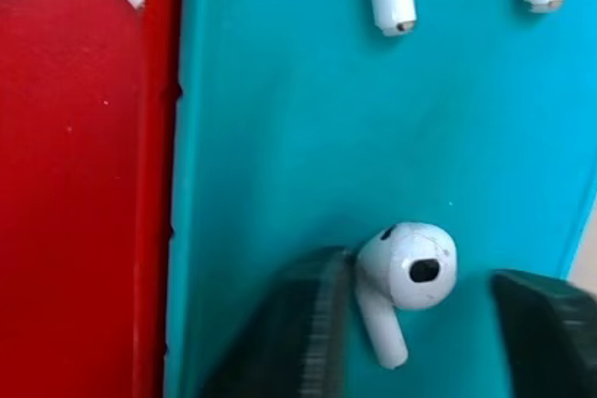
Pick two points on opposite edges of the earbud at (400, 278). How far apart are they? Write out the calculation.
Actual span ≈ 2.1 cm
Endpoints: (367, 329), (434, 226)
Span in the image = √((434 - 367)² + (329 - 226)²) = 123 px
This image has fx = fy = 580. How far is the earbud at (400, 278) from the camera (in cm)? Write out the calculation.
Distance = focal length · actual span / span in the image = 580 · 2.1 / 123 = 9.9 cm
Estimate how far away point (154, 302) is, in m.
0.080
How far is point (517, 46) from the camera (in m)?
0.095
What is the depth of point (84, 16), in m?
0.082
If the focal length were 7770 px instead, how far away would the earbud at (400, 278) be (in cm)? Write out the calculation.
Distance = focal length · actual span / span in the image = 7770 · 2.1 / 123 = 132.7 cm
